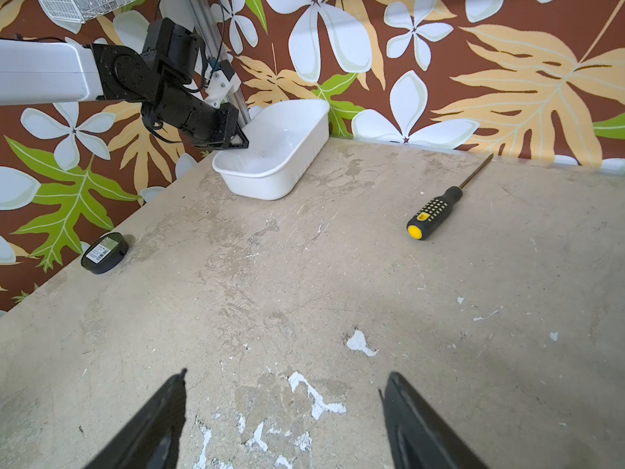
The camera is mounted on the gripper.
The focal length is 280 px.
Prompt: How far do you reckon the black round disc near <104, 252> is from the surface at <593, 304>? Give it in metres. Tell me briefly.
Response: I get 0.665 m.

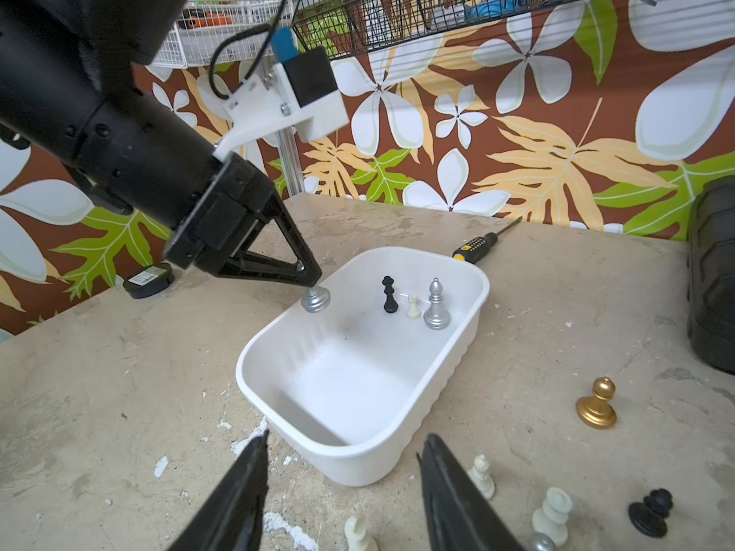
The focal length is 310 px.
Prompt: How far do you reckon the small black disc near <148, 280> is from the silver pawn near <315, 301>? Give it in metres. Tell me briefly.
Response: I get 0.433 m.

